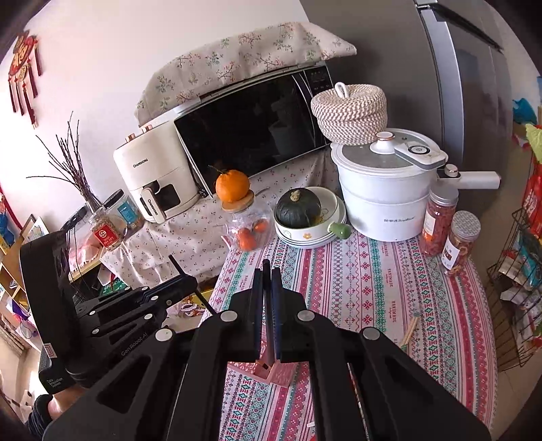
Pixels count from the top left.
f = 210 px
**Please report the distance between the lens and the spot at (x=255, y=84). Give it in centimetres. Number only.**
44.4

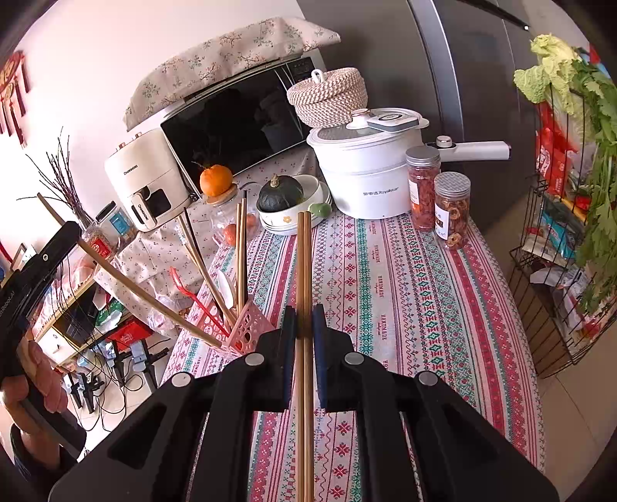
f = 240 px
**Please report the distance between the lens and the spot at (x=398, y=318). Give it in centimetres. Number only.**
30.5

